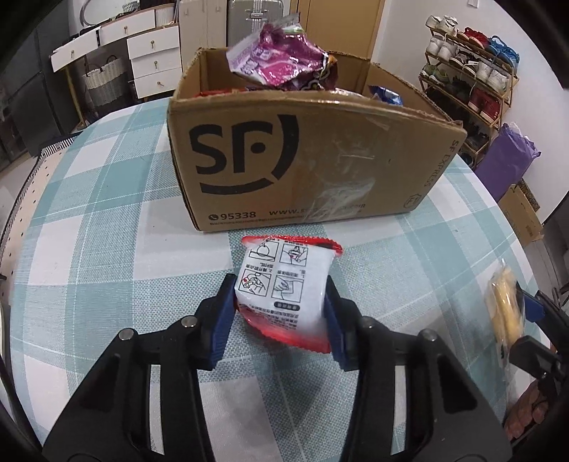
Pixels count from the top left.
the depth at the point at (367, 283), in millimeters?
175 millimeters
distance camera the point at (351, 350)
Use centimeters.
6.7 centimeters
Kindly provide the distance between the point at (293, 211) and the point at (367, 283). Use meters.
0.091 meters
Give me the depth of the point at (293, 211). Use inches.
7.1 inches
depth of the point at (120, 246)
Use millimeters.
168 millimeters
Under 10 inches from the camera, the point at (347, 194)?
Yes
